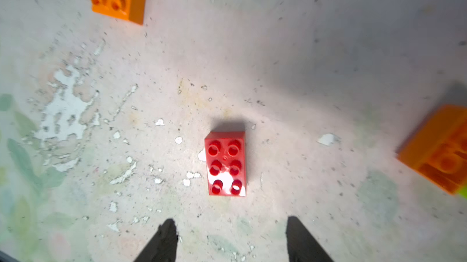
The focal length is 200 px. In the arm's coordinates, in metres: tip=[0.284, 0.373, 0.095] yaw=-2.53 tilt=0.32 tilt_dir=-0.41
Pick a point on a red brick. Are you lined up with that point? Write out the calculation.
Red brick: at (225, 164)
Going straight down, the gripper lands at: (240, 168)
Gap right in the image ~ -0.011 m
Gap up in the image ~ 0.002 m
Image right, in the arm's axes = (cos(yaw), sin(yaw)) = (cos(-2.53), sin(-2.53)) = (-0.819, -0.574)
Image up, in the arm's axes = (-sin(yaw), cos(yaw)) = (0.574, -0.819)
Move = gap right * image right + gap up * image up = -0.011 * (-0.819, -0.574) + 0.002 * (0.574, -0.819) = (0.010, 0.005) m
Target = tip + move = (0.284, 0.373) + (0.010, 0.005) = (0.294, 0.378) m
Distance to move = sqrt(0.010**2 + 0.005**2) = 0.011 m
Lined up (within 0.02 m)? 0.011 < 0.02, so yes
